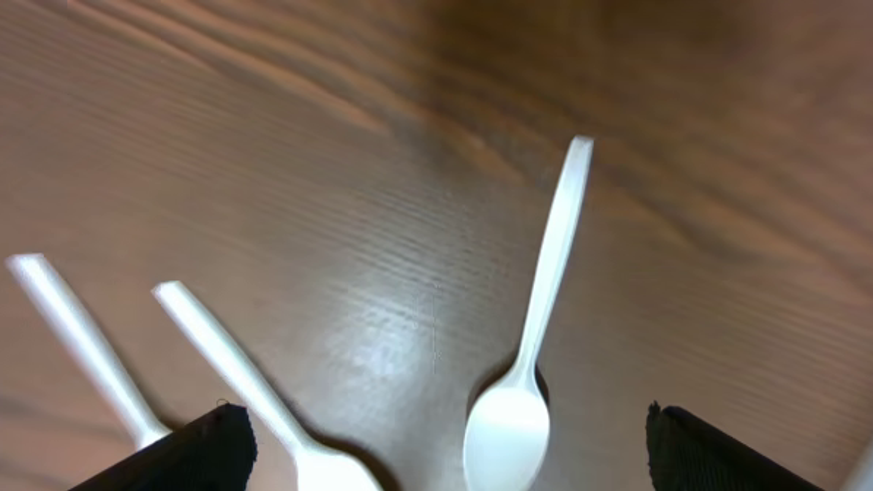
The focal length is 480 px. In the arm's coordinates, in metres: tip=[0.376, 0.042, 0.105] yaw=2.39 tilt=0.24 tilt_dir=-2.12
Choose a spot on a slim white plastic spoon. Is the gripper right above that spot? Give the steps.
Slim white plastic spoon: pixel (53, 298)
Going straight down, the gripper lands at: (456, 280)
Error right in the image ≈ -0.193 m
Error up in the image ≈ -0.013 m
Image right, in the arm's axes = (cos(yaw), sin(yaw)) = (cos(2.39), sin(2.39)) = (-0.731, 0.683)
Image up, in the arm's axes = (-sin(yaw), cos(yaw)) = (-0.683, -0.731)
Move = error right × image right + error up × image up = -0.193 × (-0.731, 0.683) + (-0.013) × (-0.683, -0.731) = (0.150, -0.122) m
New position = tip + move = (0.376, 0.042) + (0.150, -0.122) = (0.526, -0.080) m
Distance to move = √(0.150² + (-0.122)²) = 0.193 m
Lined up (within 0.02 m)? 0.193 ≥ 0.02, so no
